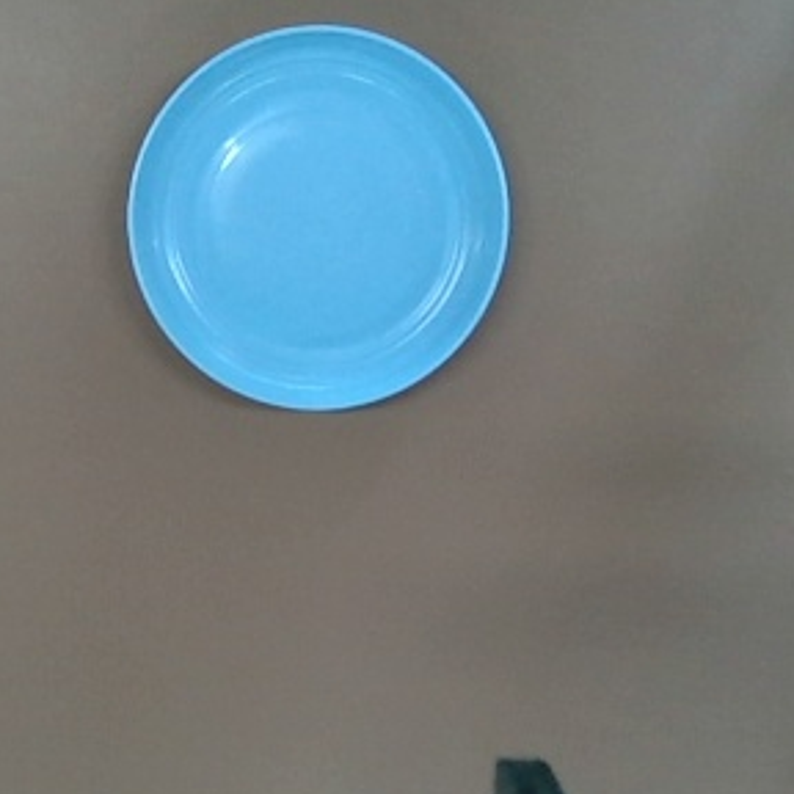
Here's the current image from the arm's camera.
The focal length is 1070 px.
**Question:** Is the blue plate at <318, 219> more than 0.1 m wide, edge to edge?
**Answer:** yes

